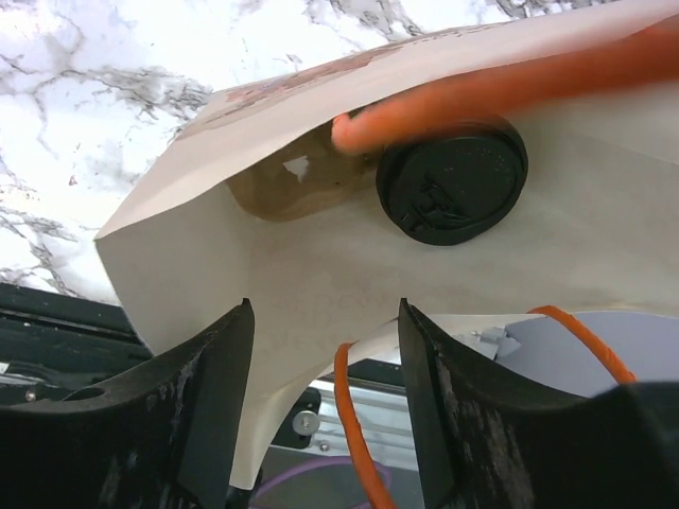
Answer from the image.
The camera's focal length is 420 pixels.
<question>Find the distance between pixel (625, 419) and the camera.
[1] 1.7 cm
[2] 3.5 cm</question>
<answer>2</answer>
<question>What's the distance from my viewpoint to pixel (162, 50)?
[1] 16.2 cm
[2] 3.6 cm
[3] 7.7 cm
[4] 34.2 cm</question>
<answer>4</answer>
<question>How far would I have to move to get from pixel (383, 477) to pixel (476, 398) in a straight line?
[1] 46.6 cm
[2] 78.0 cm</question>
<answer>1</answer>
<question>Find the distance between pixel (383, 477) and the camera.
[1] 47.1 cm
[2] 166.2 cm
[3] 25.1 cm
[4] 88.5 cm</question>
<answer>1</answer>
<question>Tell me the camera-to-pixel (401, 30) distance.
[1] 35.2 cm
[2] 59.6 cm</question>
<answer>1</answer>
